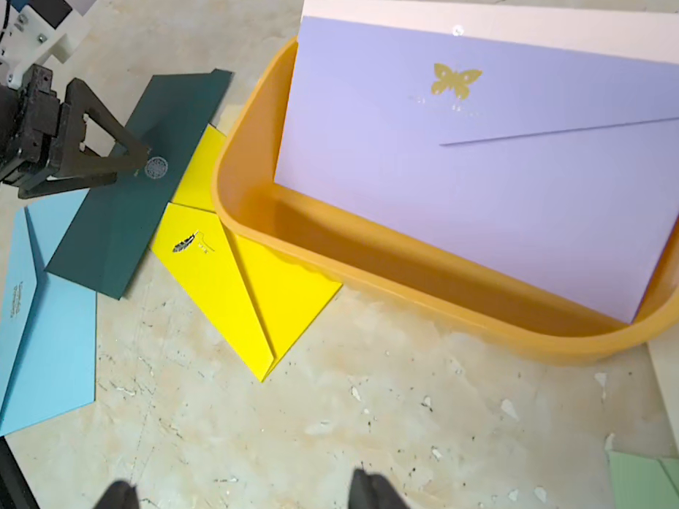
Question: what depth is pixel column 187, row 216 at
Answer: roughly 38.6 cm

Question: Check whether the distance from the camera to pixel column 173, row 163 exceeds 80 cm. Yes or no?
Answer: no

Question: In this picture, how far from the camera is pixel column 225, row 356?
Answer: roughly 33.0 cm

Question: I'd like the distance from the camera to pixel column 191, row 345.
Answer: roughly 34.1 cm

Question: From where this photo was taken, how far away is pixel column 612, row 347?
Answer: roughly 20.9 cm

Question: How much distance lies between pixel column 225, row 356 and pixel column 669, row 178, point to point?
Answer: roughly 25.5 cm

